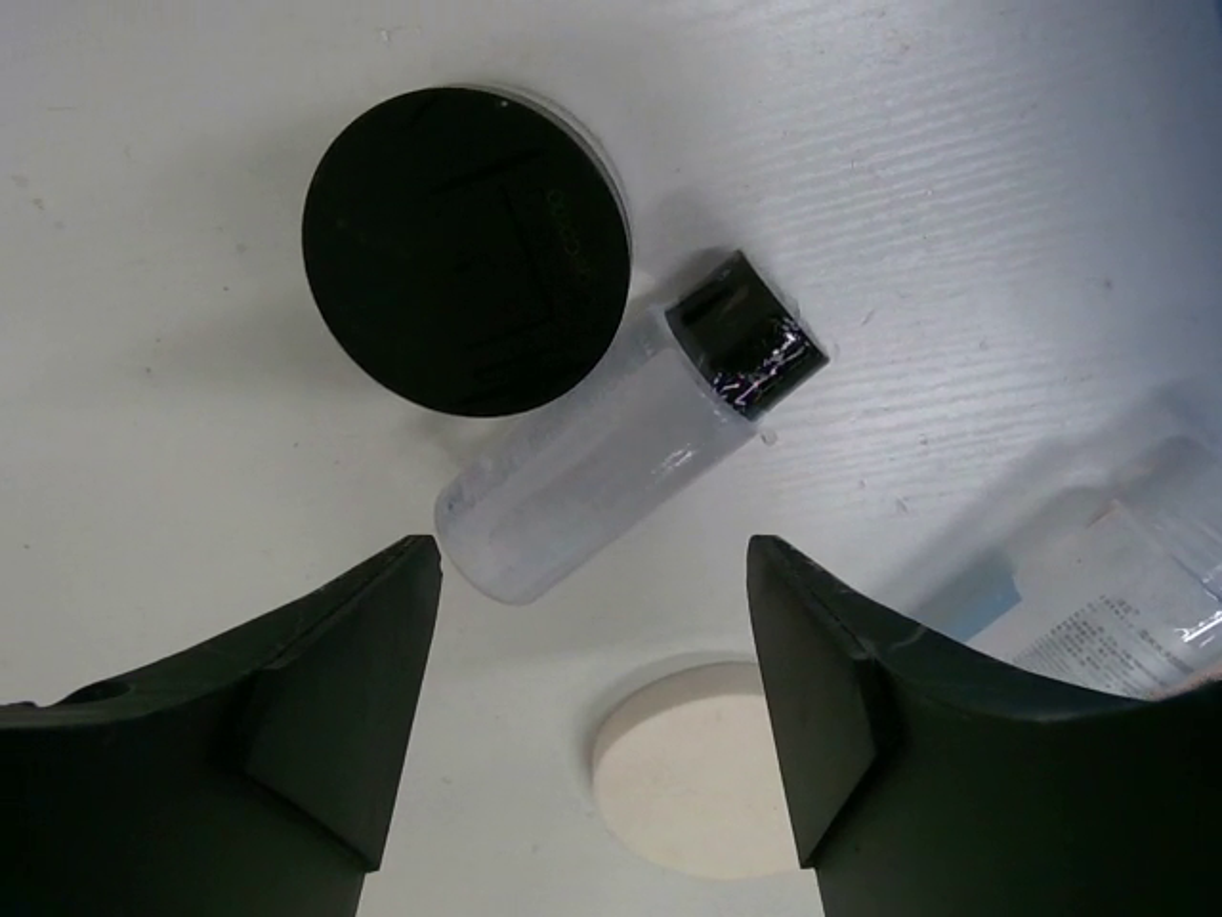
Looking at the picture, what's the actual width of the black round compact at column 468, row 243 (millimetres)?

Approx. 61 millimetres.

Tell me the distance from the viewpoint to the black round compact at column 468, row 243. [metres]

Approx. 0.138 metres.

